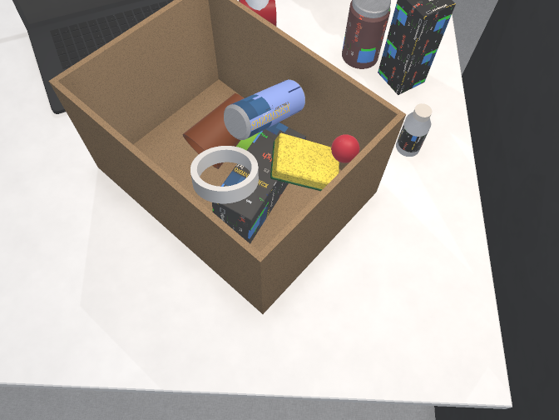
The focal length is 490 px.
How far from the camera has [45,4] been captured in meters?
1.01

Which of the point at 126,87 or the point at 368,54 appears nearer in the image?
the point at 126,87

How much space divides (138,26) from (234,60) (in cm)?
19.6

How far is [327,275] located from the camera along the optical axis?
0.80 meters

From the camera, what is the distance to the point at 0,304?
77.1cm

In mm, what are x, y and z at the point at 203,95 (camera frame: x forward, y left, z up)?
(967, 149, 224)

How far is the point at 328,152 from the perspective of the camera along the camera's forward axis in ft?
2.44

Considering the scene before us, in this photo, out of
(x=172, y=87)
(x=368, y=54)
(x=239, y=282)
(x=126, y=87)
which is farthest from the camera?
(x=368, y=54)

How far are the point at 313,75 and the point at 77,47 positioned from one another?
1.751 ft

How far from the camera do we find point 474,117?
1356mm

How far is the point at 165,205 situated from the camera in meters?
0.72

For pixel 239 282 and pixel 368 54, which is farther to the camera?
pixel 368 54

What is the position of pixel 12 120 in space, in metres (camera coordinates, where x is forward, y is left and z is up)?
(0.933, 0.494, 0.166)

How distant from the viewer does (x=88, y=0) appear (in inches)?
40.78

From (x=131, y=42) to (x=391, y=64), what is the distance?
1.604ft

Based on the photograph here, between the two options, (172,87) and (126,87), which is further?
(172,87)

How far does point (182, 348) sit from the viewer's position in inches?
29.22

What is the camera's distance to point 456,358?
2.424 ft

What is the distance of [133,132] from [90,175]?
107 millimetres

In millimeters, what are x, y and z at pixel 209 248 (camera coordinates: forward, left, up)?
(713, 101, -56)

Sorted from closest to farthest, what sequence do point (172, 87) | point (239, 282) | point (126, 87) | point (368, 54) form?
point (239, 282)
point (126, 87)
point (172, 87)
point (368, 54)

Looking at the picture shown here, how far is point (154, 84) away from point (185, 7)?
0.460 feet

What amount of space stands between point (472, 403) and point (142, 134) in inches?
28.06
